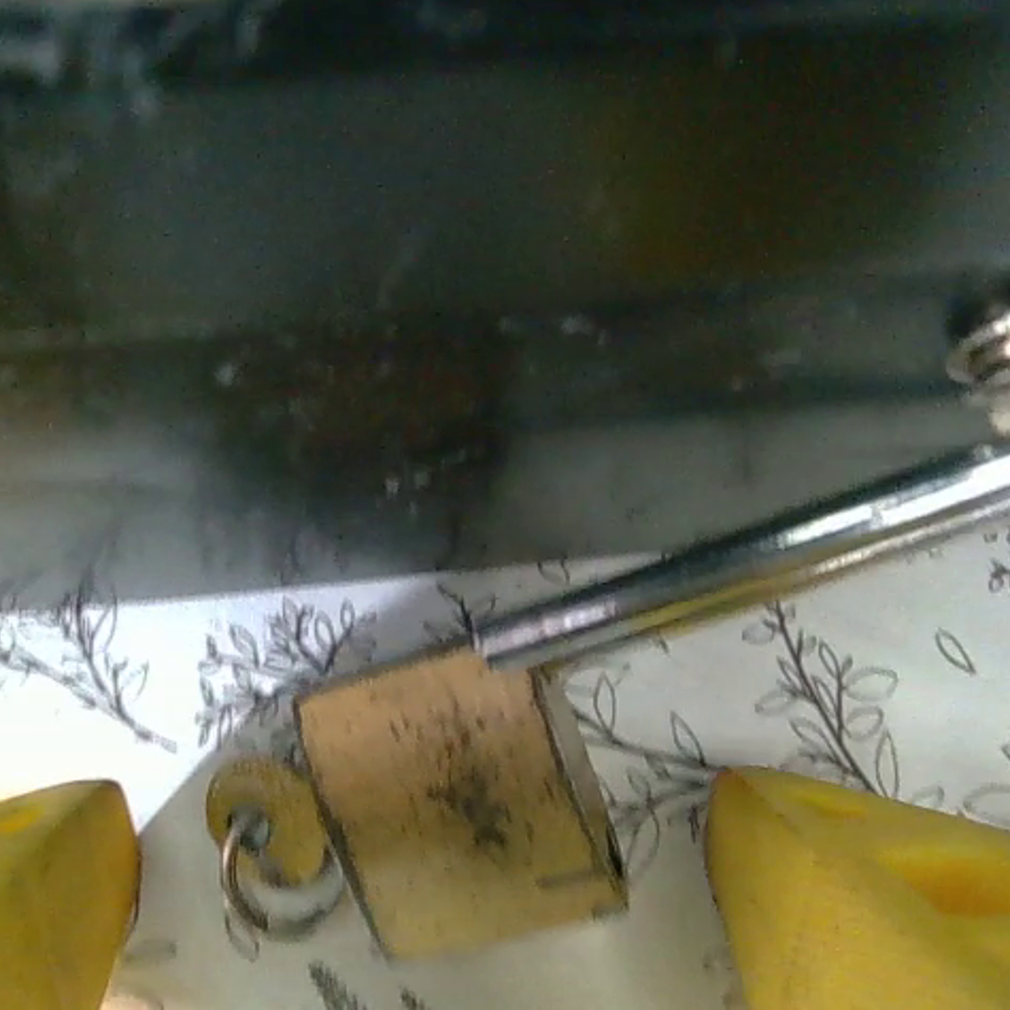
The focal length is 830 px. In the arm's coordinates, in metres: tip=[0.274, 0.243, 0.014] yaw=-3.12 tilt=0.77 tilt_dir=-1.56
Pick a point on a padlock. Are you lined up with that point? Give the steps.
Padlock: pixel (456, 798)
Where the gripper would land, going straight down: (418, 815)
Error right in the picture ~ 0.004 m
Error up in the picture ~ 0.002 m
Picture right, in the arm's axes = (cos(yaw), sin(yaw)) = (cos(-3.12), sin(-3.12)) = (-1.000, -0.022)
Picture up, in the arm's axes = (-sin(yaw), cos(yaw)) = (0.022, -1.000)
Move = error right * picture right + error up * picture up = 0.004 * (-1.000, -0.022) + 0.002 * (0.022, -1.000) = (-0.004, -0.002) m
Target = tip + move = (0.274, 0.243) + (-0.004, -0.002) = (0.270, 0.241) m
Length of the move = sqrt((-0.004)**2 + (-0.002)**2) = 0.004 m
Lined up (within 0.02 m)? 0.004 < 0.02, so yes
